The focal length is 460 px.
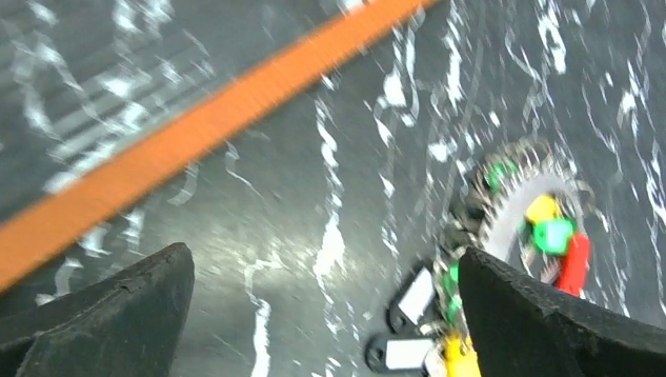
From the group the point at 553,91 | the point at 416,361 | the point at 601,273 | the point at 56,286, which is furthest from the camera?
the point at 553,91

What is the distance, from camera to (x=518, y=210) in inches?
11.30

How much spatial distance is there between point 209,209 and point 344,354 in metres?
0.105

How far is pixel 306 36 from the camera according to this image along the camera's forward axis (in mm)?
273

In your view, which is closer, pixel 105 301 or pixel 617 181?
pixel 105 301

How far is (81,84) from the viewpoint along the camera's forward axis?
0.719 feet

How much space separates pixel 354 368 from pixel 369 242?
2.71 inches

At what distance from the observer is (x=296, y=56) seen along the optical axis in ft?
0.787

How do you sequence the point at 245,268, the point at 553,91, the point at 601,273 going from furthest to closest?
the point at 553,91 > the point at 601,273 > the point at 245,268

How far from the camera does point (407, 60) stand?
0.299m

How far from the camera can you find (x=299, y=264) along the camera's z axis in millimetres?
243

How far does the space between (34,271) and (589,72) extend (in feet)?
1.317

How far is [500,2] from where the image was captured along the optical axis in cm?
34.5

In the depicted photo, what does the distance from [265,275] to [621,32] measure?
374mm

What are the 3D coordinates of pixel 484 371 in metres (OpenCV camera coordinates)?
(0.042, 0.051, 0.125)

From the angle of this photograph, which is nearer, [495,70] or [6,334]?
[6,334]

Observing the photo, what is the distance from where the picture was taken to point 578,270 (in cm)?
30.4

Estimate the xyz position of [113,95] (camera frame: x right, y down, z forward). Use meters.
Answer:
(-0.108, -0.046, 0.224)

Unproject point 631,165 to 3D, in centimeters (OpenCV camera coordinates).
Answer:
(24.0, -1.8, 36.4)

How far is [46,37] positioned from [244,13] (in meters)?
0.101

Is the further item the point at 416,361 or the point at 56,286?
the point at 416,361

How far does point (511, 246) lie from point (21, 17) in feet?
0.993

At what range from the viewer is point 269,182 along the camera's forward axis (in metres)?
0.246
